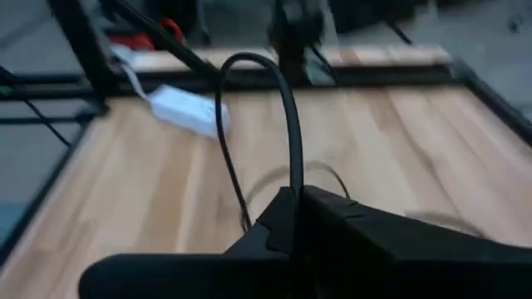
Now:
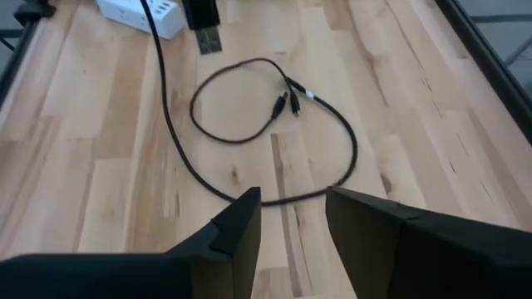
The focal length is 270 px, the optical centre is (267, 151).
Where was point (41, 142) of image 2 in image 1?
[73, 252]
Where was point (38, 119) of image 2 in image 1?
[75, 223]
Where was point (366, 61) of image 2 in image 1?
[424, 165]
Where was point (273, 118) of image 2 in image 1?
hidden
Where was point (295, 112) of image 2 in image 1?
hidden
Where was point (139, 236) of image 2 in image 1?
out of view
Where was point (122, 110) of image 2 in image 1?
[164, 216]
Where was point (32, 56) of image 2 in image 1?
[82, 154]
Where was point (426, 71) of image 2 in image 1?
[495, 177]
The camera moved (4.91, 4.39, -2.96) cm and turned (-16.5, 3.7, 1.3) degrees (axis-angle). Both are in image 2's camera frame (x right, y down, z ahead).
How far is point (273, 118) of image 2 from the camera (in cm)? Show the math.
In image 1: hidden, so can't triangulate
Depth ≈ 37.0 cm
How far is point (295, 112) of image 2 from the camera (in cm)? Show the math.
In image 1: hidden, so can't triangulate
Depth ≈ 37.8 cm
